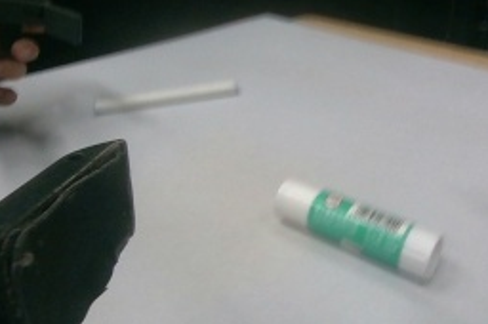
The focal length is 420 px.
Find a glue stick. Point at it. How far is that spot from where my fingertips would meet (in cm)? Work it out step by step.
Where the fingertips would meet: pixel (323, 157), depth ≈ 11.2 cm
Glue stick: pixel (359, 227), depth ≈ 22.2 cm
Ahead = object depth - fingertip depth = 22.2 - 11.2 = 11.0 cm
Right of the fingertips ≈ 2.8 cm
Down from the fingertips ≈ 4.4 cm
Straight-line distance = √(ahead² + right² + down²) = √(11.0² + 2.8² + 4.4²) = 12.2 cm
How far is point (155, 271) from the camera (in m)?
0.23
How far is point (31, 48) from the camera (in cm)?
37.0
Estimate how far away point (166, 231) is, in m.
0.26
